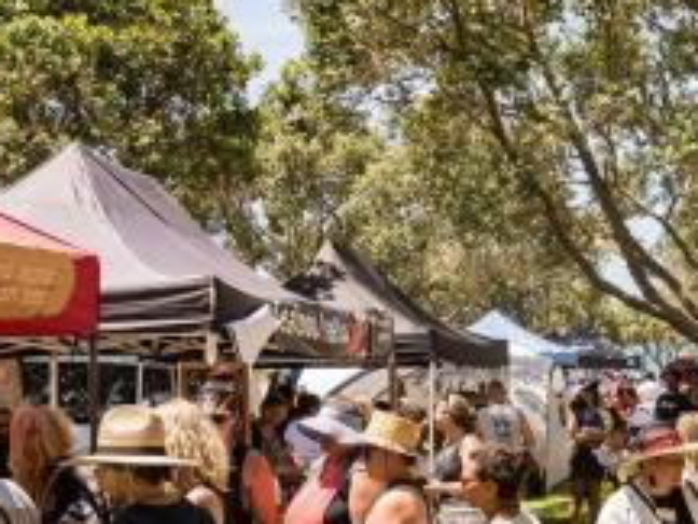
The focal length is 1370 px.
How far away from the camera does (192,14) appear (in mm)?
24456

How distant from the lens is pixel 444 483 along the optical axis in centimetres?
774

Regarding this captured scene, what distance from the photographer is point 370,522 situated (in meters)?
5.18

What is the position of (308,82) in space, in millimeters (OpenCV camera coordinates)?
(-588, -2775, 22002)

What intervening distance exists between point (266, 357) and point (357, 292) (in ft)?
6.62

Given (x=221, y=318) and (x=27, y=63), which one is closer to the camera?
(x=221, y=318)

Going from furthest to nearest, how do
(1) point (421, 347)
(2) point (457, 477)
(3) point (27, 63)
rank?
(3) point (27, 63) → (1) point (421, 347) → (2) point (457, 477)

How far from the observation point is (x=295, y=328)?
34.3 feet

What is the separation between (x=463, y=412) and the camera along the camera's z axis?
10.4m

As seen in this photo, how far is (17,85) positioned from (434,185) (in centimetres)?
677

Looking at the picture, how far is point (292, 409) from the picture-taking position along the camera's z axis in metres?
12.0

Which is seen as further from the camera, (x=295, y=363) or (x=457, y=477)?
(x=295, y=363)

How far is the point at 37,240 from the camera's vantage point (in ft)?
21.8

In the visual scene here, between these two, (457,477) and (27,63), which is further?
(27,63)

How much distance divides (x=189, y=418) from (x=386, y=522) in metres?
0.96

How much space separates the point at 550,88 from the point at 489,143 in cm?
141

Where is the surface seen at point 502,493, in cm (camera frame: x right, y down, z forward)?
(56, 85, 496)

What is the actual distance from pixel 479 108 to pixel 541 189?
1.62m

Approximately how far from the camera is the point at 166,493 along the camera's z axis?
4401 mm

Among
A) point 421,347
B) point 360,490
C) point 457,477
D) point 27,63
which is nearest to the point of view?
point 360,490

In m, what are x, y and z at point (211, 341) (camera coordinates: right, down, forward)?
(-0.95, 0.57, 9.84)

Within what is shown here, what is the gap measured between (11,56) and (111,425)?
58.7ft

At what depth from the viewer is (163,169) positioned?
77.2 ft
